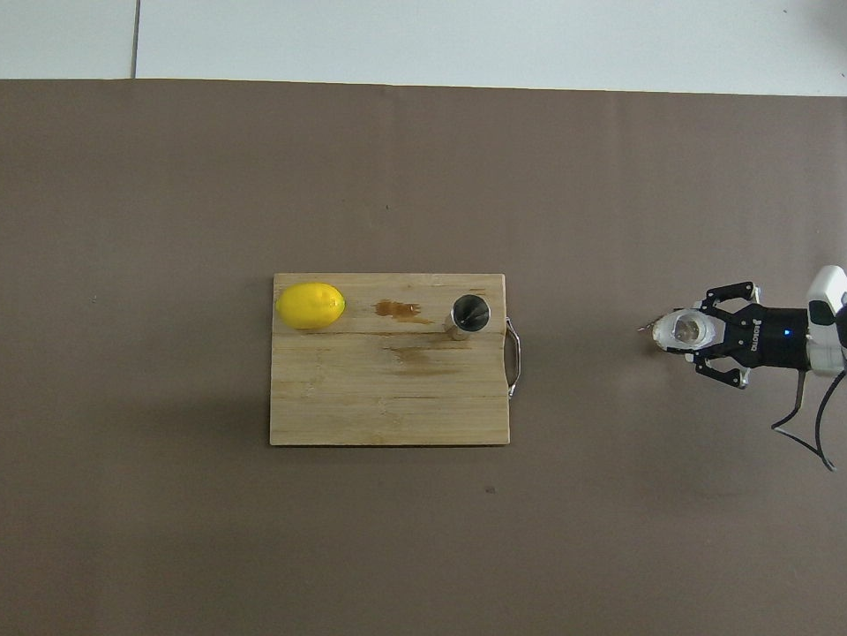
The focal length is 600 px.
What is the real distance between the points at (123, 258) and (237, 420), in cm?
29.3
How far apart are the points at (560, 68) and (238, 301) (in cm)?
61.1
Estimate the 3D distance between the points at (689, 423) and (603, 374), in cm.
13.5
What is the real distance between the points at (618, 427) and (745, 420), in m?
0.181
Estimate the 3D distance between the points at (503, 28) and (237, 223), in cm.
51.7
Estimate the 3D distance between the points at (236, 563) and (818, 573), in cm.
80.6
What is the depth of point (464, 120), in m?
0.927
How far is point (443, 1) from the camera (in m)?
0.961
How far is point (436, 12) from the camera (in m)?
0.961
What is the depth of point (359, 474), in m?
0.854
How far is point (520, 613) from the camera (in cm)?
82.6
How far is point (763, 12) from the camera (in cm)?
96.6
